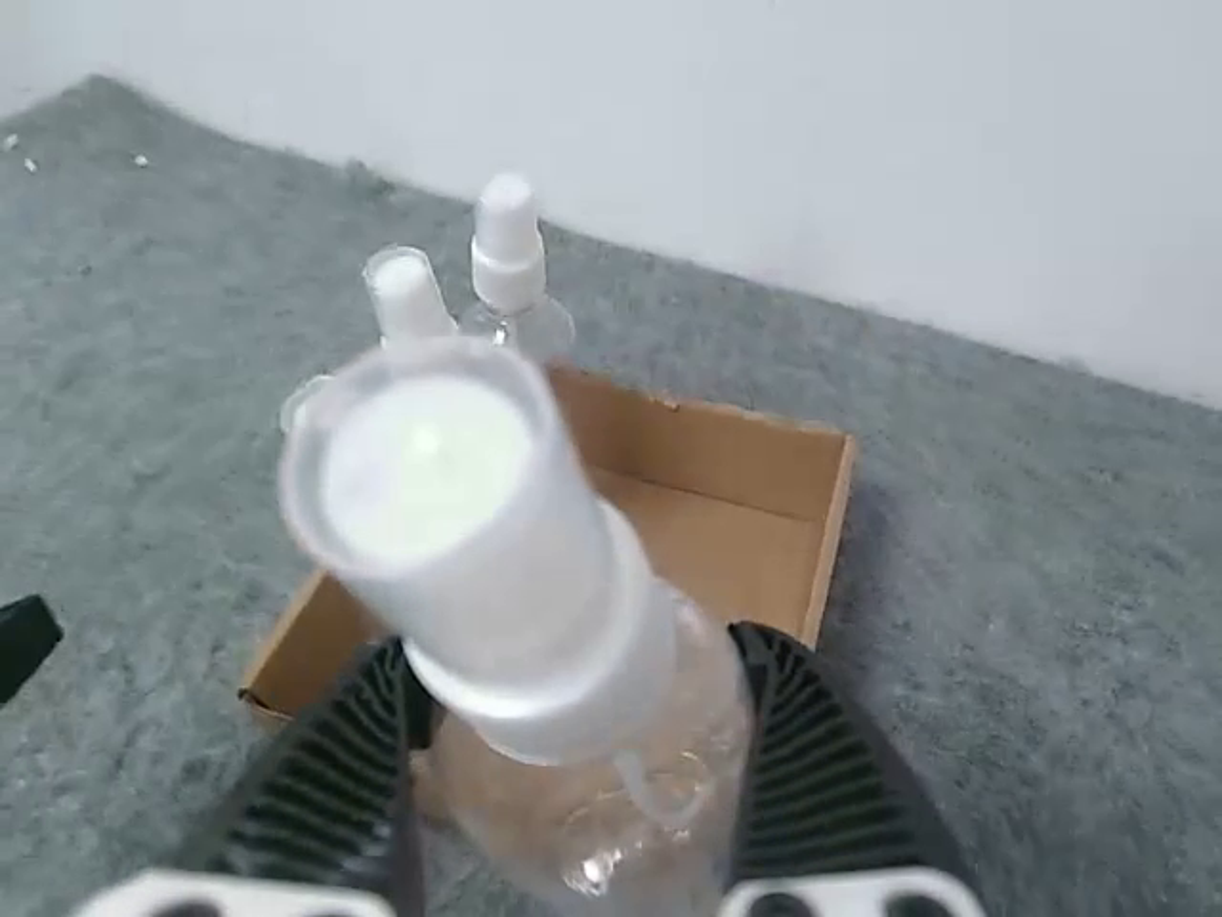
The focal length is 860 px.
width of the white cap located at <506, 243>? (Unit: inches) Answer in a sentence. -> To fit around the white cap located at <506, 243>, the fingers should spread 0.9 in.
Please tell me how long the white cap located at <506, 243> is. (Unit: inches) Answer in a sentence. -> The longest measurement of the white cap located at <506, 243> is around 1.7 in.
